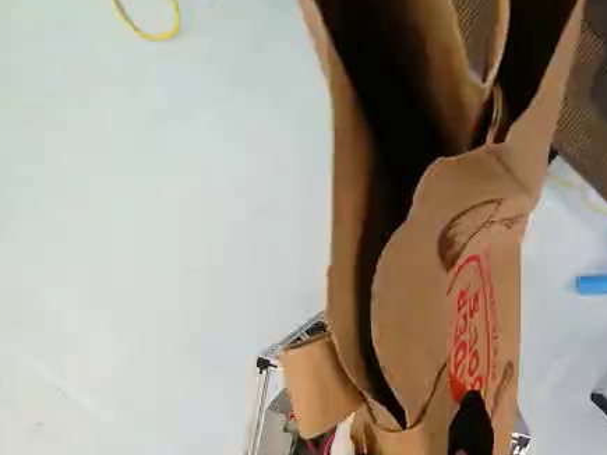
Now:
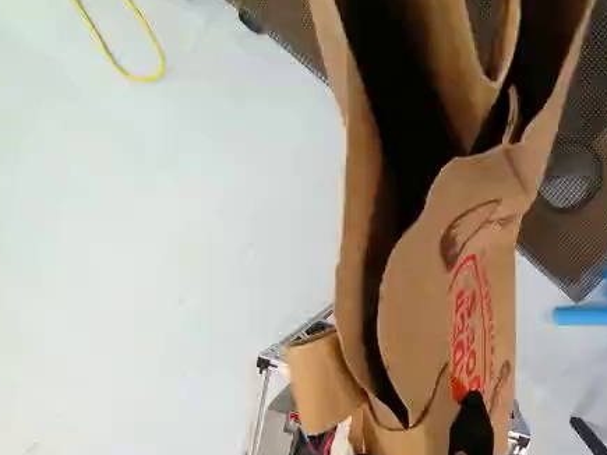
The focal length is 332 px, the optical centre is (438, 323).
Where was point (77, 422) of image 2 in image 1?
[82, 400]
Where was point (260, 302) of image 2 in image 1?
[273, 272]
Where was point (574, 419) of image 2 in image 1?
[595, 395]
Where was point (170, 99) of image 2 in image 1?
[184, 58]
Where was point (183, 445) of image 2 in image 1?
[192, 424]
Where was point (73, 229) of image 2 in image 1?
[80, 196]
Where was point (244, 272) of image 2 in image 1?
[258, 241]
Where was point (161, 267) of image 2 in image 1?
[171, 235]
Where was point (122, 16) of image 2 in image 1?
out of view
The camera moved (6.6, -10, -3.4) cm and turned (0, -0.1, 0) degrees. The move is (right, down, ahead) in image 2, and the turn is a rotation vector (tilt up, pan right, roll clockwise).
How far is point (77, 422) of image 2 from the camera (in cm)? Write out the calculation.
Same point in image 1: (82, 400)
Lens distortion: too large to triangulate
Depth by eye ≈ 135.0 cm
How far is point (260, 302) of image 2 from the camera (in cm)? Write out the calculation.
Same point in image 1: (273, 272)
Lens distortion: small
Corrected for the turn = (273, 272) rotated by (0, 0.1, 0) degrees = (274, 272)
Shift in y = 272 − 302 = -30 px
Pixels from centre = 272 − 323 = -51 px
Depth = (focal length × move down − pixels from centre × move ahead) / shift = (332 × (-10) − (-51) × (-3.4)) / (-30) = (-3320 − 173.4) / (-30) = -3493.4 / (-30) = 116.4 cm
